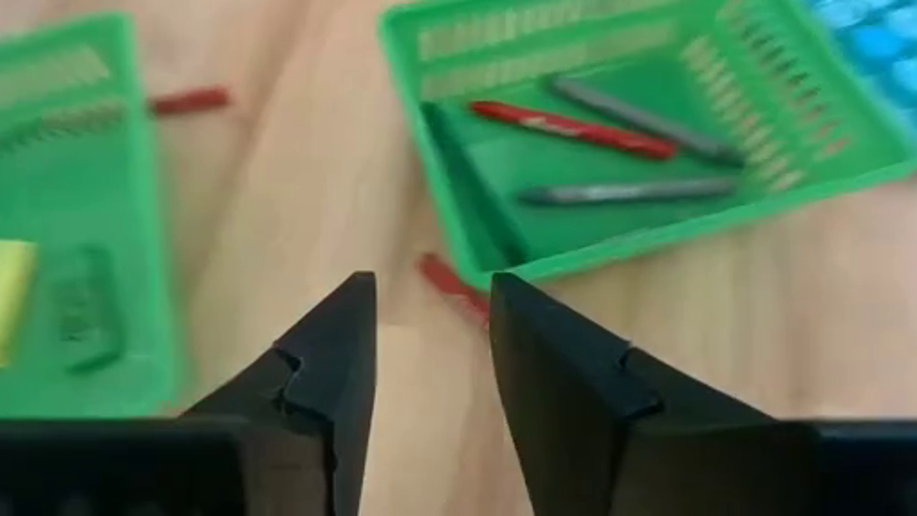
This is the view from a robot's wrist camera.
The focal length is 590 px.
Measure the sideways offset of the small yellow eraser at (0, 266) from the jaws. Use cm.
16 cm left

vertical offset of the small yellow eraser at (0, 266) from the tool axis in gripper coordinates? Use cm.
5 cm down

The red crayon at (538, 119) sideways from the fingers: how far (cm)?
6 cm right

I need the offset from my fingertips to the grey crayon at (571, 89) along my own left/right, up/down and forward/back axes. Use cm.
7 cm right; 1 cm up; 16 cm forward

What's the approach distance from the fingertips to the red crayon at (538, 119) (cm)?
15 cm

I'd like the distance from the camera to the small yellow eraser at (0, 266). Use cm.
23 cm

